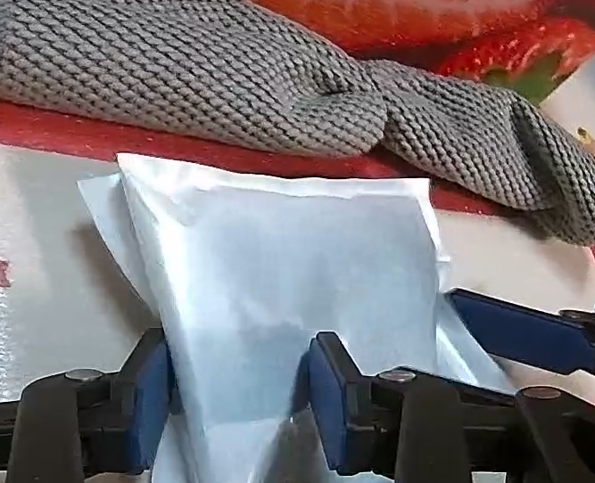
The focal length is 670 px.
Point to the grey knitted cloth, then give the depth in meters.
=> 161,53, 0.182 m
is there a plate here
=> Nope
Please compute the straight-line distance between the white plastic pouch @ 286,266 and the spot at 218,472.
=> 0.056 m
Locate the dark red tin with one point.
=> I don't see a dark red tin.
